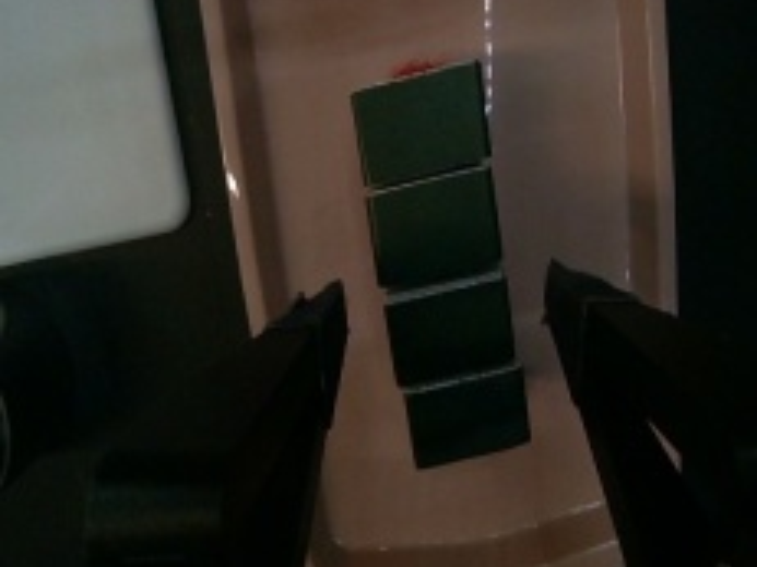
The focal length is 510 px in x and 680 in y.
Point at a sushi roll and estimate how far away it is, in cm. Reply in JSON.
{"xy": [437, 263], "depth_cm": 14.7}
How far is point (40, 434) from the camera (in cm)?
18.6
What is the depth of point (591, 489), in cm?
21.7
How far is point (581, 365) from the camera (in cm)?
12.3
